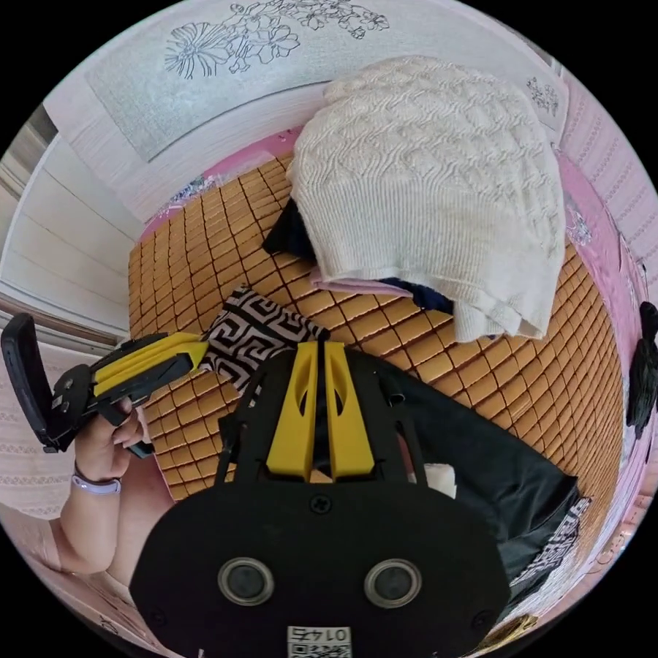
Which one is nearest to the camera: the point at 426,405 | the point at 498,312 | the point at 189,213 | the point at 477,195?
the point at 477,195

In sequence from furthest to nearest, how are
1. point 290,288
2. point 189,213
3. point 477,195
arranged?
point 189,213, point 290,288, point 477,195

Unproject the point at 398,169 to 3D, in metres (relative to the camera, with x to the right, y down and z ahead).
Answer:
(0.055, -0.123, 0.128)

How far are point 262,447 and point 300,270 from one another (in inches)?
9.00

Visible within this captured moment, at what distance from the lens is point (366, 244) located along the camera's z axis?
0.532 feet

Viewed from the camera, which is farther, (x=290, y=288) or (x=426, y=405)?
(x=290, y=288)

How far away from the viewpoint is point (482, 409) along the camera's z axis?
19.3 cm

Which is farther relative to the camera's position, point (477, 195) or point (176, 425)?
point (176, 425)

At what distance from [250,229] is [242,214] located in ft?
0.153

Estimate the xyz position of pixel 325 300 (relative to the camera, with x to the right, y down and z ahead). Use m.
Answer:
(-0.004, -0.034, 0.245)

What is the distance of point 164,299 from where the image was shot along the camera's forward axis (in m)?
0.281

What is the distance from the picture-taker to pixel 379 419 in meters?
0.072

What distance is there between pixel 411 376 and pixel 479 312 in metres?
0.095

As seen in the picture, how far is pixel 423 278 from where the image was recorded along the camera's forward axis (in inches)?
6.29

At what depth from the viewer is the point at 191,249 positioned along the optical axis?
0.982ft

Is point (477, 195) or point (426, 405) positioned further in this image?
point (426, 405)

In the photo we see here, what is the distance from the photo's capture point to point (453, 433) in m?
0.180

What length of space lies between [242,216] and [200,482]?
0.418m

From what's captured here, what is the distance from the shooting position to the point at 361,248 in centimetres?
16.5

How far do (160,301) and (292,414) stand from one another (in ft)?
1.165

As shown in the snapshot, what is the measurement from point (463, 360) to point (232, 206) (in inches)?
17.02

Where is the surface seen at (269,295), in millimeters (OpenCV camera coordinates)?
(-76, -43, 254)

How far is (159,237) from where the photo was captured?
1.078ft
